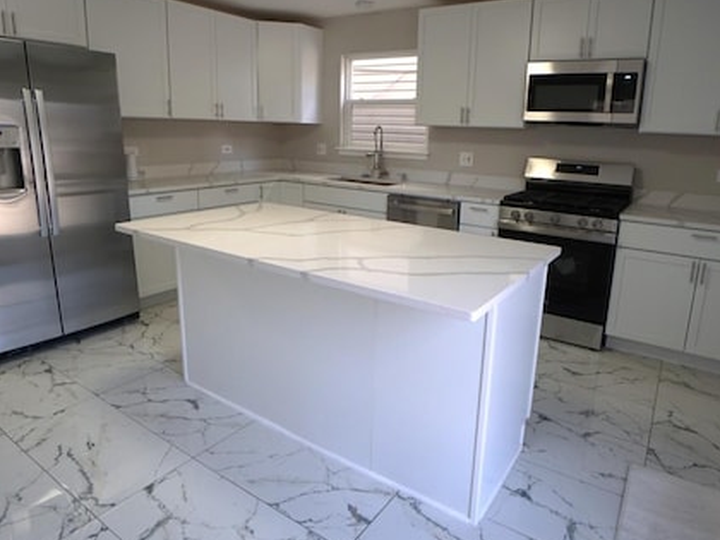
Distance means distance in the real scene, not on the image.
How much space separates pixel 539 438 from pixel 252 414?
1344 millimetres

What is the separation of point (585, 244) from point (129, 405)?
271 cm

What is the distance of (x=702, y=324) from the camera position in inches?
108

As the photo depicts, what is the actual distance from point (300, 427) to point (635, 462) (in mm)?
1454

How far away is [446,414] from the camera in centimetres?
176

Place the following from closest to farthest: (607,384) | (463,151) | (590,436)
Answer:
(590,436) → (607,384) → (463,151)

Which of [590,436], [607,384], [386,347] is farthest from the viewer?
[607,384]

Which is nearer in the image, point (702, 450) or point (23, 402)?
point (702, 450)

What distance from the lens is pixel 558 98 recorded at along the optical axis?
3.11 m

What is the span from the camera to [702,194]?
9.95ft

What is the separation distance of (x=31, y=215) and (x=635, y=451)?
334 centimetres

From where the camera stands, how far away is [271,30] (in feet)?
13.9

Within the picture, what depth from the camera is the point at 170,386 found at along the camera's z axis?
2704 mm

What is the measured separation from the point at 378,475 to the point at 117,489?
3.23 feet

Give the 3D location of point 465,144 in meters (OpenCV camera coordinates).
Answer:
(0.89, -1.06, 3.97)

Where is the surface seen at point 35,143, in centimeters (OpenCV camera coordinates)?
(-178, -71, 280)

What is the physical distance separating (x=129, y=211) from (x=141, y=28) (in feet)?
4.36

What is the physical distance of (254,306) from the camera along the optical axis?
2.24 meters

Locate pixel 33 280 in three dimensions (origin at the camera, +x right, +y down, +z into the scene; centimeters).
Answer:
(-187, 4, 299)

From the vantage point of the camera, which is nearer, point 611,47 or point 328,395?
point 328,395

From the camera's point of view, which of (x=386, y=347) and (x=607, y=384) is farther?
(x=607, y=384)

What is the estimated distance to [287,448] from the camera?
221 cm

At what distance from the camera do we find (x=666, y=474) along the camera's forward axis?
2.02m
